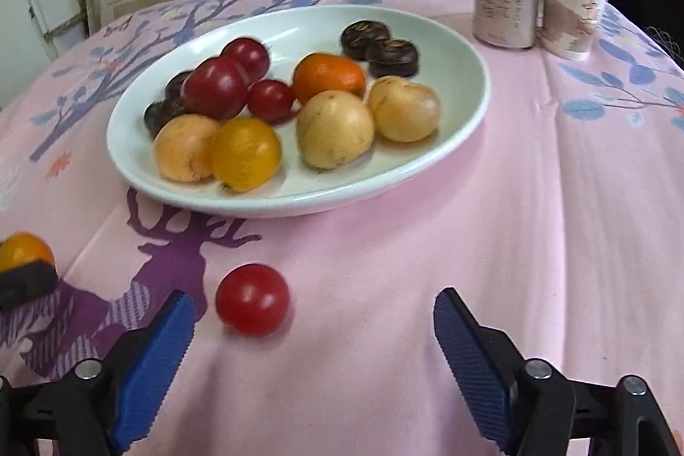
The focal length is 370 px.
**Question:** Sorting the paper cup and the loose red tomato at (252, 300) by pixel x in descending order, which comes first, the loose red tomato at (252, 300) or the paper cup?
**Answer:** the paper cup

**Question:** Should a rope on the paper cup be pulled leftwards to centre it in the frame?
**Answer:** yes

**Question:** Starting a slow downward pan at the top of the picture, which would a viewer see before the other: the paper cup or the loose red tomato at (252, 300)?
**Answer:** the paper cup

